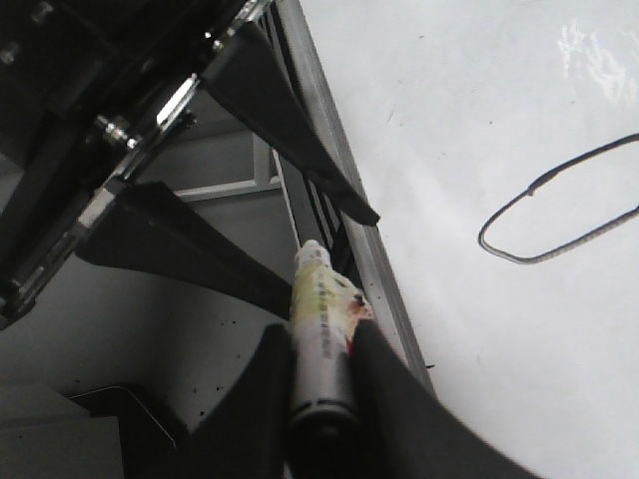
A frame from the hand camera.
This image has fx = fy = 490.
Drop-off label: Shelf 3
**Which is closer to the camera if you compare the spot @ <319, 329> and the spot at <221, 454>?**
the spot at <221, 454>

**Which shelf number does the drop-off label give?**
Shelf 3

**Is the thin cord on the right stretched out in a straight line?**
No, the thin cord on the right bends back on itself in a loop.

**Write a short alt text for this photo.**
A robot gripper with dark fingers is beside a pale, blurry tube-shaped object, with a white surface and a looped cord to the right.

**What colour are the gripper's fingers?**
Black

